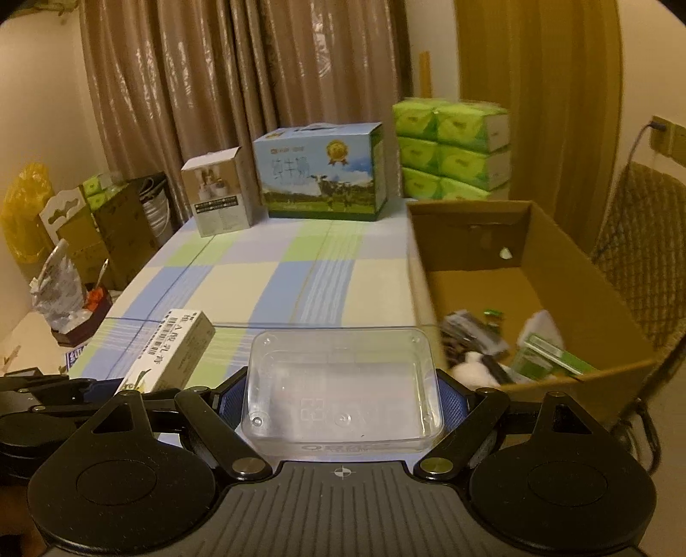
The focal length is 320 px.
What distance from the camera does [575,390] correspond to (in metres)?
0.20

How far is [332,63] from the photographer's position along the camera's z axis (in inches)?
46.30

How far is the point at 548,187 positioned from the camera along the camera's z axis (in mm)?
706

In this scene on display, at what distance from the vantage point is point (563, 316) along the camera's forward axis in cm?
36.9

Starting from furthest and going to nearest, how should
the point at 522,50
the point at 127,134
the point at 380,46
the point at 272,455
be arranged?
the point at 127,134, the point at 380,46, the point at 522,50, the point at 272,455

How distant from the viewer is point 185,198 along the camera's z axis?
1.59 metres

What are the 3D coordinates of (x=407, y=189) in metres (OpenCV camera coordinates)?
(0.165, -0.273, 0.772)

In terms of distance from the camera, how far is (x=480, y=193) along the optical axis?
594mm

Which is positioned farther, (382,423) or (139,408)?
(382,423)

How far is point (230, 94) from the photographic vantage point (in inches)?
50.26

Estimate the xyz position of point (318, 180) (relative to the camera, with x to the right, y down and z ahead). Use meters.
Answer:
(-0.053, -0.255, 0.668)

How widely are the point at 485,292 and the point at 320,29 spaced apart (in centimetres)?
136.2

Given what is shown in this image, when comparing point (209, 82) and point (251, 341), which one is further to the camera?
point (209, 82)

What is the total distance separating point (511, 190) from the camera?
28.52 inches

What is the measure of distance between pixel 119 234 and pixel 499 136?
4.648 feet

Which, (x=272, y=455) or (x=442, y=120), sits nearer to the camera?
(x=272, y=455)

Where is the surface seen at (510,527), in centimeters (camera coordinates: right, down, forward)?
(2.8, 3.8, 3.7)

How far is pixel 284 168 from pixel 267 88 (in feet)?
3.13

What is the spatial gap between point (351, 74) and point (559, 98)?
3.336 feet

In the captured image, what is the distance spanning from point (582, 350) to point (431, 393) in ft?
1.10

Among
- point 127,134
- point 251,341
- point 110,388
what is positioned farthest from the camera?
point 127,134

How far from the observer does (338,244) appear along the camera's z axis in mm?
635

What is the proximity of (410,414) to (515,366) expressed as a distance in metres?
0.25
